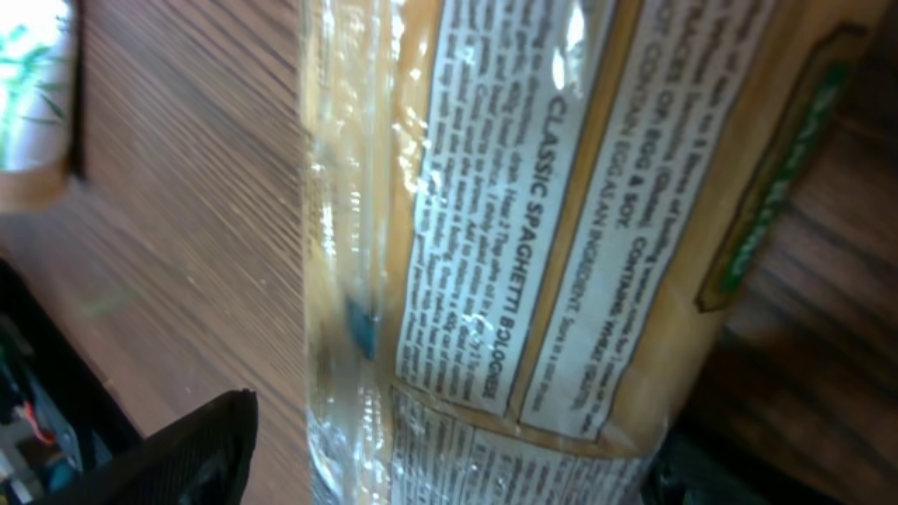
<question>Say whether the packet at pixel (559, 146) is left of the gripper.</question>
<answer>No</answer>
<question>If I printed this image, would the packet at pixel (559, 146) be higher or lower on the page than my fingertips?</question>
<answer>Higher</answer>
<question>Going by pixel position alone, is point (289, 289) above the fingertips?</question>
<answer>Yes</answer>
